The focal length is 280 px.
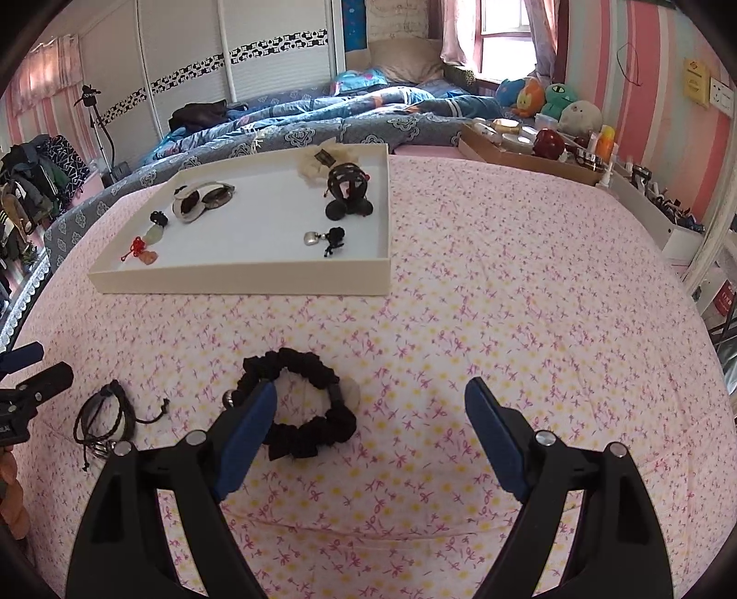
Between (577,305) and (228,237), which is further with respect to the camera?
(228,237)

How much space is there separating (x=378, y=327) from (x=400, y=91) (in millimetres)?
1396

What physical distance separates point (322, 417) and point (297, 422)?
0.067ft

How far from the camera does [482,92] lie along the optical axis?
136.5 cm

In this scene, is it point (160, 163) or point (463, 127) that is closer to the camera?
point (463, 127)

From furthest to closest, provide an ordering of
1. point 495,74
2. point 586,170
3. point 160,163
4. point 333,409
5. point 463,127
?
point 495,74 → point 160,163 → point 463,127 → point 586,170 → point 333,409

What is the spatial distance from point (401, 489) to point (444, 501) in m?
0.023

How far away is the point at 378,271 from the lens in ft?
0.597

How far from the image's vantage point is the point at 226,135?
116.8 centimetres

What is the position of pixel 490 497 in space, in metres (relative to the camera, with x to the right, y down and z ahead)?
(0.062, 0.099, 0.110)

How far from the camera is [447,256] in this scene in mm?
228

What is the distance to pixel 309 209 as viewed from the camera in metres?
0.282

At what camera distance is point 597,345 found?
0.162 m

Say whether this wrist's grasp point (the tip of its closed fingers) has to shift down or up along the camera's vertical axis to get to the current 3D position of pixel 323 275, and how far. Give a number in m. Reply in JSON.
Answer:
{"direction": "up", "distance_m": 0.054}

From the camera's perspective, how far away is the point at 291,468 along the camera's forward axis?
0.414 feet

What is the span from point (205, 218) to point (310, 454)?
0.966ft

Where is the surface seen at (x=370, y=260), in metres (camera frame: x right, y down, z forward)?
(0.001, -0.027, 0.176)

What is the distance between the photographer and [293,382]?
0.524 ft

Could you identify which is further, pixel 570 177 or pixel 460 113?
pixel 460 113

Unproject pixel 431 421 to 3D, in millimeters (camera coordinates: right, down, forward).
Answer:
(34, 64, 142)

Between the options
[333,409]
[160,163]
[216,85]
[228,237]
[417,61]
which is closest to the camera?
[333,409]

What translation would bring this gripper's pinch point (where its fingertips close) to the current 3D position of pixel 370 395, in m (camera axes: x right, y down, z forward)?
(0.000, 0.015, 0.025)

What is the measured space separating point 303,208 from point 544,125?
67.5 cm

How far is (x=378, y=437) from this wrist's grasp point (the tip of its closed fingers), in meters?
0.035

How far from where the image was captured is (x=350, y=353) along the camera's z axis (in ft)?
0.565

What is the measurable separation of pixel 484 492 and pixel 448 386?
0.066 meters

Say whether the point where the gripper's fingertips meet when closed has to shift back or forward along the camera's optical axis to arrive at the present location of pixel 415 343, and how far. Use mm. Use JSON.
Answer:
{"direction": "forward", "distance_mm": 46}
